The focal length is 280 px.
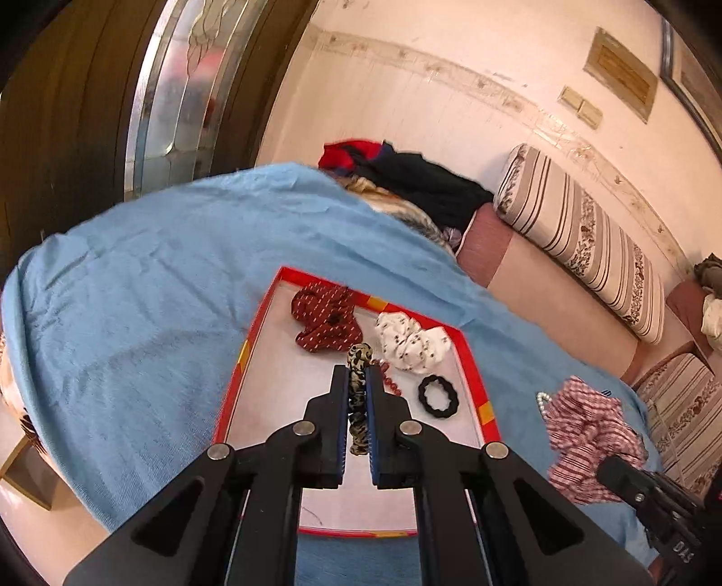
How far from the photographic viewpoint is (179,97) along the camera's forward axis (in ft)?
1.68

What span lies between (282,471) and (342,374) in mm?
57

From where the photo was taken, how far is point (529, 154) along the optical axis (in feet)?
1.90

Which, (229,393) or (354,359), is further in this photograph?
(229,393)

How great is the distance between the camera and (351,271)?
0.44 m

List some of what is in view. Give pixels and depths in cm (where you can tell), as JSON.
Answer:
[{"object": "small red bead bracelet", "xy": [391, 383]}, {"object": "big blue bedspread", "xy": [149, 288], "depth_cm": 23.6}, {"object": "red tray", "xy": [475, 387], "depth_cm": 31.2}, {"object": "leopard-print bracelet", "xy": [358, 360]}, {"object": "white scrunchie", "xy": [413, 342], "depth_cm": 28.6}, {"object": "dark red scrunchie", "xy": [326, 322], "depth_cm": 27.2}]

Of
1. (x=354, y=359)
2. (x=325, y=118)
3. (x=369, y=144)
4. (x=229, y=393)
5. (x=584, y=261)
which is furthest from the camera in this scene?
(x=325, y=118)

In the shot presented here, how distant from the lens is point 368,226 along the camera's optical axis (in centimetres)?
58.0

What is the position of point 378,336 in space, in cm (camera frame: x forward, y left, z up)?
(32.5, -2.3, -4.1)

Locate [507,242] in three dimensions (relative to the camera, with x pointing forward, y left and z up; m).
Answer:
(0.635, -0.385, 0.155)

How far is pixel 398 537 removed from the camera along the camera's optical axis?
14.0cm

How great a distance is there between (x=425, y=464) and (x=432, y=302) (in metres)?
0.42

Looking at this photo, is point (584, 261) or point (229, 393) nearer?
point (229, 393)

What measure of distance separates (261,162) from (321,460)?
1.22m

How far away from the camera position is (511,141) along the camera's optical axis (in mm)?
713

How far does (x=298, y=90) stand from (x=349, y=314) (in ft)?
3.57

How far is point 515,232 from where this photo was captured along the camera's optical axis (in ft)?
2.06

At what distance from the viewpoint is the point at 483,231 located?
66.9cm
